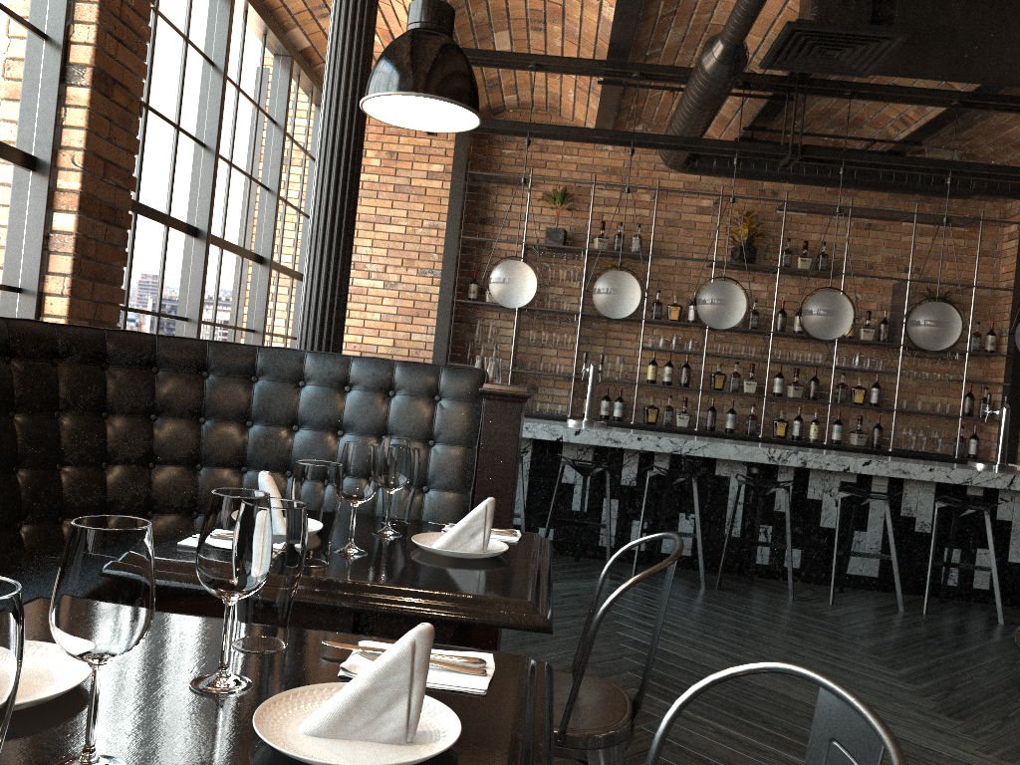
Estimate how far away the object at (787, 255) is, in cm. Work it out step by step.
Endpoints: (789, 238), (785, 268)
Actual size ≈ 26.8 cm
Apparent size = √((789 − 785)² + (268 − 238)²) = 30 px
Focal length ≈ 880 px
Distance from the camera = focal length × actual size / apparent size = 880 × 26.8 / 30 = 786.1 cm
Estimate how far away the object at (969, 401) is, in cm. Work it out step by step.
Endpoints: (970, 385), (966, 417)
Actual size ≈ 28.5 cm
Apparent size = √((970 − 966)² + (417 − 385)²) = 32 px
Distance from the camera = focal length × actual size / apparent size = 880 × 28.5 / 32 = 783.8 cm
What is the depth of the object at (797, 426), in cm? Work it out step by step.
Endpoints: (798, 409), (796, 440)
Actual size ≈ 28.3 cm
Apparent size = √((798 − 796)² + (440 − 409)²) = 31 px
Distance from the camera = focal length × actual size / apparent size = 880 × 28.3 / 31 = 803.4 cm
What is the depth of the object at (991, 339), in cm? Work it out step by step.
Endpoints: (992, 322), (989, 353)
Actual size ≈ 27.6 cm
Apparent size = √((992 − 989)² + (353 − 322)²) = 31 px
Distance from the camera = focal length × actual size / apparent size = 880 × 27.6 / 31 = 783.5 cm
